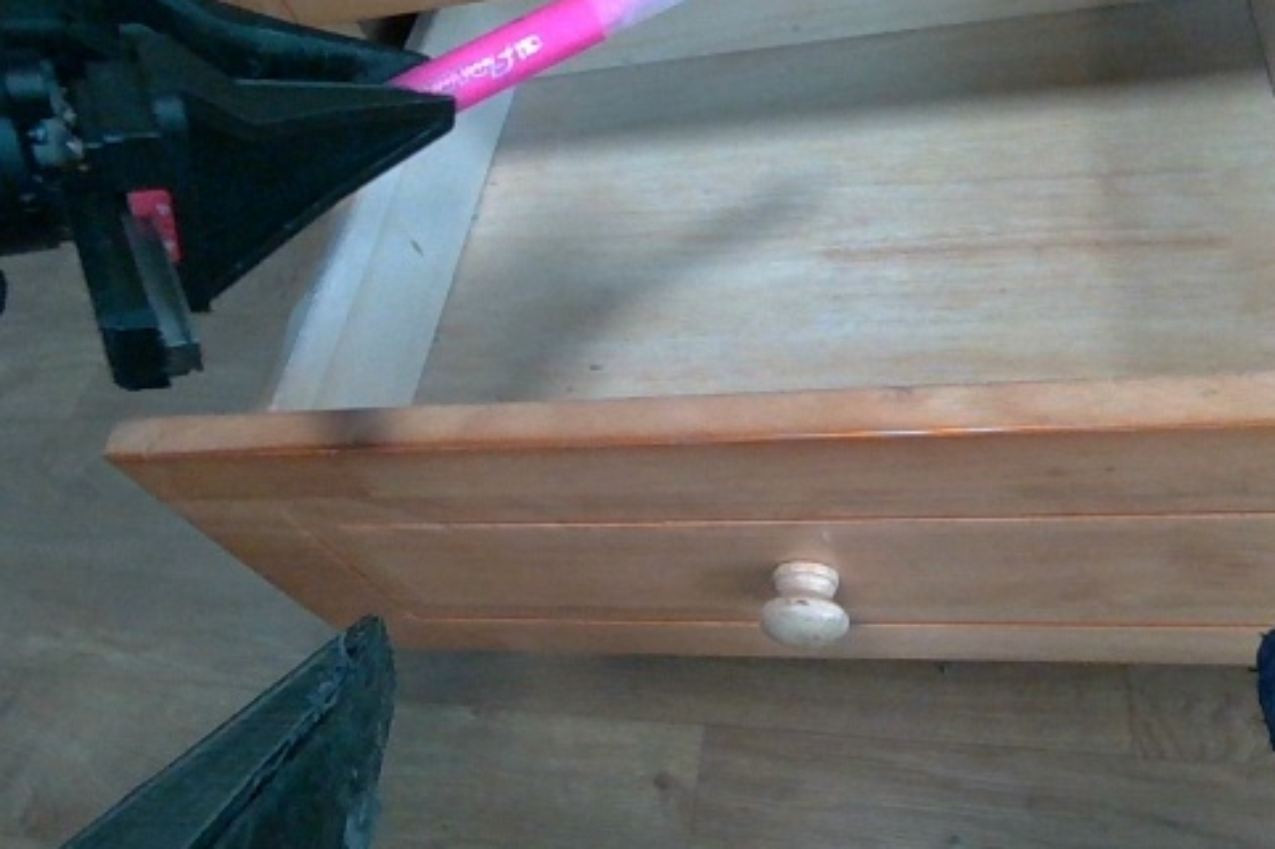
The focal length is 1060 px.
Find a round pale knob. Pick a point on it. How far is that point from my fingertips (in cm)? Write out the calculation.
Where the fingertips would meet: at (801, 644), depth ≈ 10.0 cm
Round pale knob: at (802, 617), depth ≈ 28.2 cm
Ahead = object depth − fingertip depth = 28.2 − 10.0 = 18.2 cm
Right of the fingertips ≈ 1.5 cm
Down from the fingertips ≈ 3.4 cm
Total distance = √(ahead² + right² + down²) = √(18.2² + 1.5² + 3.4²) = 18.6 cm
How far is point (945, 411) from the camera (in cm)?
23.1
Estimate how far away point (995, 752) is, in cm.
58.5
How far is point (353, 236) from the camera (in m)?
0.378
